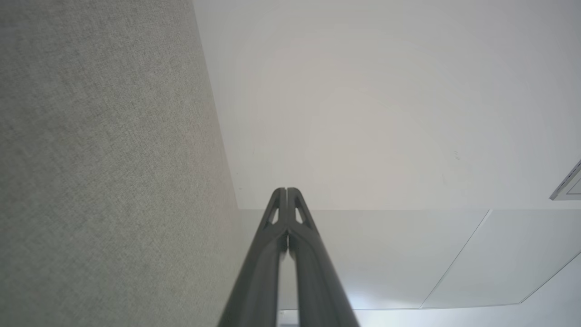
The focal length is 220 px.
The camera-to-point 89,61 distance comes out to 13.7 centimeters.
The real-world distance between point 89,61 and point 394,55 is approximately 51.9 centimeters.
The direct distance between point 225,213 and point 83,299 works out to 27.3 centimeters.
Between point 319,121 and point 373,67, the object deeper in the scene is point 319,121.
